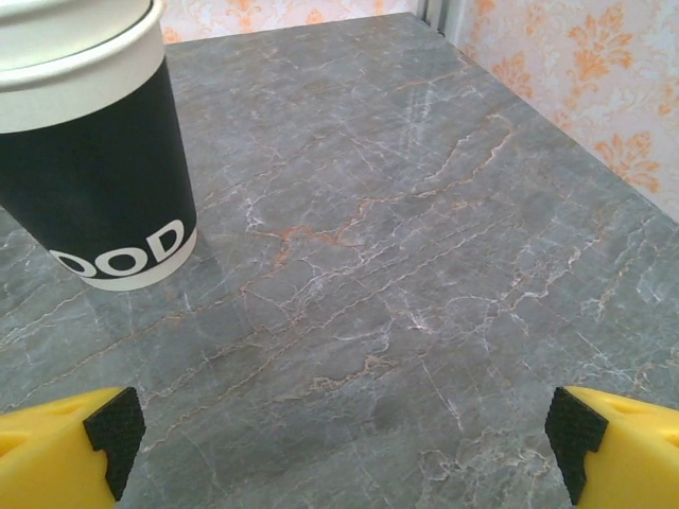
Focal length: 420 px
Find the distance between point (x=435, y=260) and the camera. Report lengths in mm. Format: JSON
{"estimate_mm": 210}
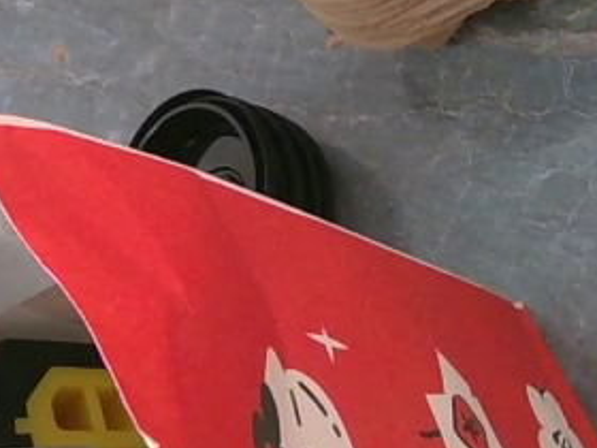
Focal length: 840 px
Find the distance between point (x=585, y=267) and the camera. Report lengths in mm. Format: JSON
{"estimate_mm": 317}
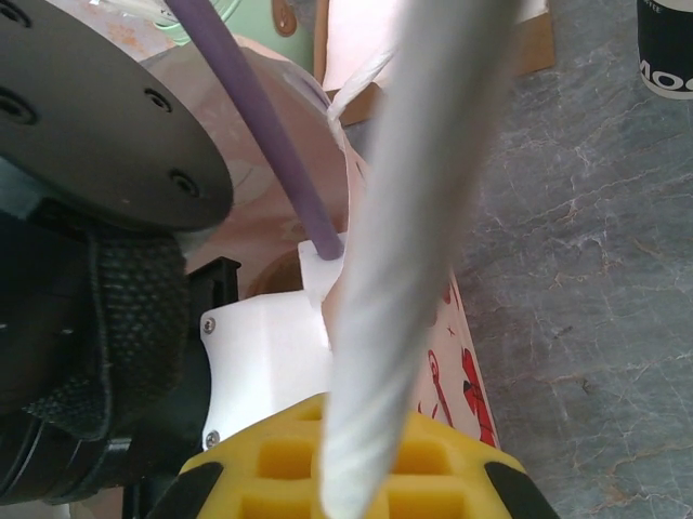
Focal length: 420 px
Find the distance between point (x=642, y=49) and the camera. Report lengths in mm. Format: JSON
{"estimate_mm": 280}
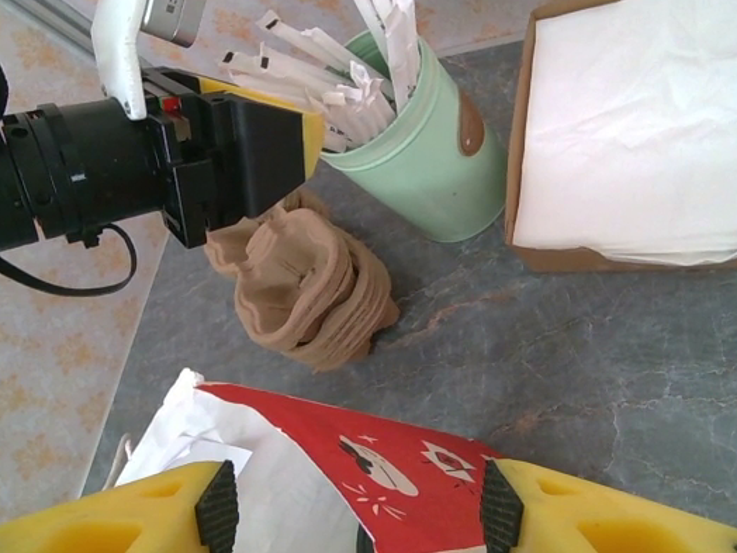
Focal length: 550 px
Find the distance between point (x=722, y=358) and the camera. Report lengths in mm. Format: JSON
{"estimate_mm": 341}
